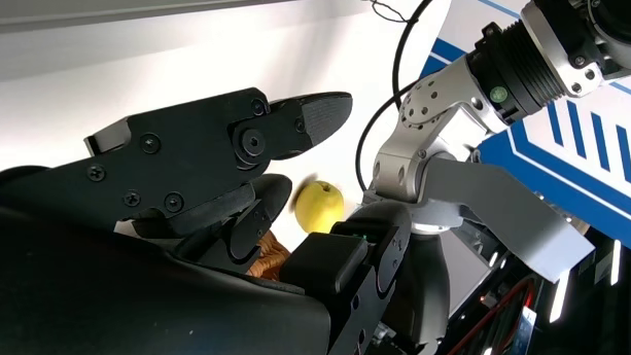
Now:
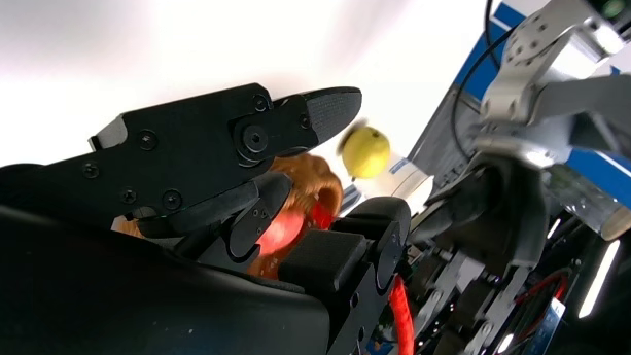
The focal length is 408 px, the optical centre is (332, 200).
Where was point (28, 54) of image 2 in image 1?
out of view
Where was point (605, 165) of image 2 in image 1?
[552, 179]
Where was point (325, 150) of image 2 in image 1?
hidden
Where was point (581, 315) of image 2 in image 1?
[551, 319]
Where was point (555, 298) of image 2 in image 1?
[525, 307]
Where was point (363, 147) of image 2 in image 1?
[316, 202]
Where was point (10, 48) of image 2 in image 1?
out of view
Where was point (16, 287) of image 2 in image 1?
on the gripper
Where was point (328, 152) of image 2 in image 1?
hidden
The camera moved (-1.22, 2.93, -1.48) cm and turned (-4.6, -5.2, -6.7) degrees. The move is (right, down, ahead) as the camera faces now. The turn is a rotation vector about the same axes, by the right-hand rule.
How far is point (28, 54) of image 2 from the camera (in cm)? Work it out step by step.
Same point in image 1: out of view, so can't triangulate
Depth by eye: about 16.9 cm
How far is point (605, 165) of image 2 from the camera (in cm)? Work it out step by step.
Same point in image 1: (552, 179)
Lens distortion: small
Without the rotation = (552, 179) rotated by (4.6, 5.2, 6.7) degrees = (607, 174)
Parallax in y = 174 - 165 = 9 px, too small to triangulate
Depth by eye: about 116.9 cm
